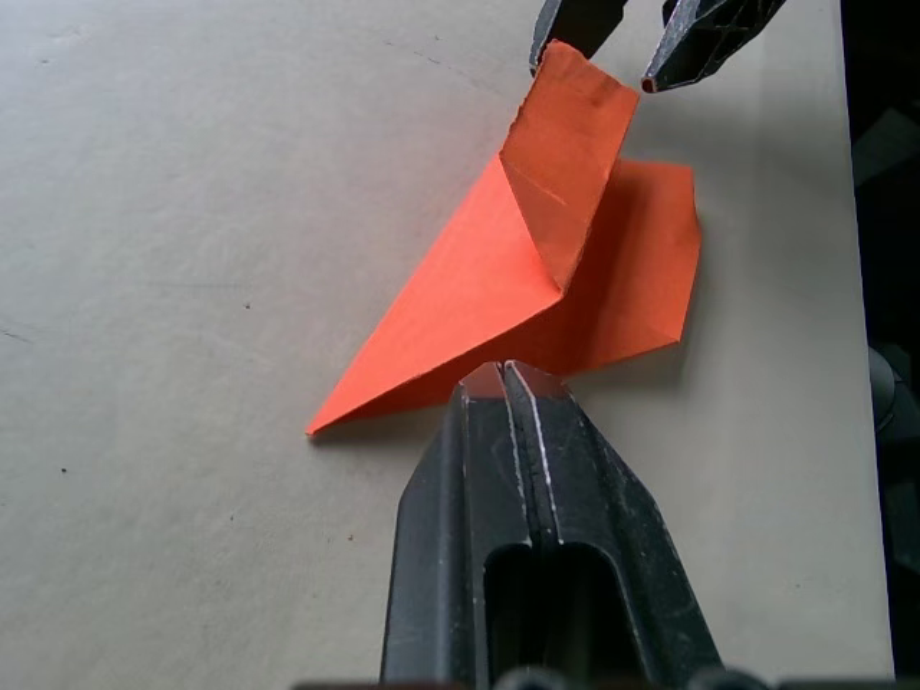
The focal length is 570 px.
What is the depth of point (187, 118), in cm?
15.9
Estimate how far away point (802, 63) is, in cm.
29.5
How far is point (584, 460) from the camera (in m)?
0.066
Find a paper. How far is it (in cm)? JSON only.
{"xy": [561, 269], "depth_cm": 12.5}
